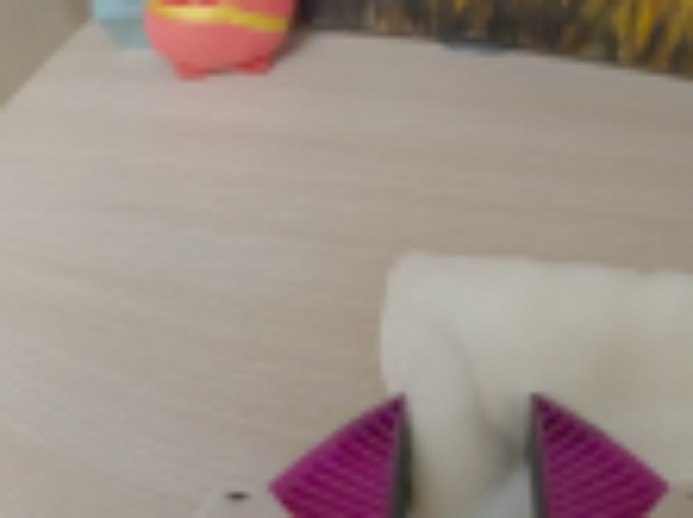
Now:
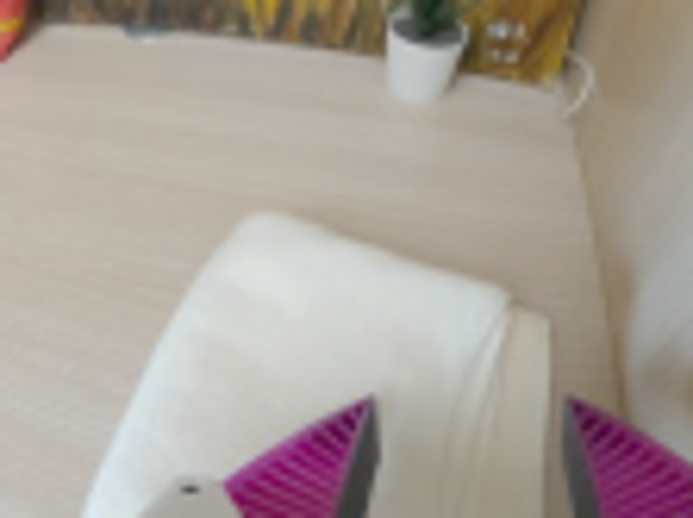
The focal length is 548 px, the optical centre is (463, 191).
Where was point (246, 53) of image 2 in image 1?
[614, 78]
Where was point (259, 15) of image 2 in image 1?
[628, 38]
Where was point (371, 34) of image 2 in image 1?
out of view
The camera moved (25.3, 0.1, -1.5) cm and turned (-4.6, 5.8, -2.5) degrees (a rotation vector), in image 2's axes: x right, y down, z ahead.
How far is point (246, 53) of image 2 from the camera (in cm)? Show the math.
Same point in image 1: (614, 78)
Lens distortion: too large to triangulate
Depth ~ 41.0 cm
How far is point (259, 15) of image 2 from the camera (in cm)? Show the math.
Same point in image 1: (628, 38)
Lens distortion: too large to triangulate
Depth ~ 40.4 cm
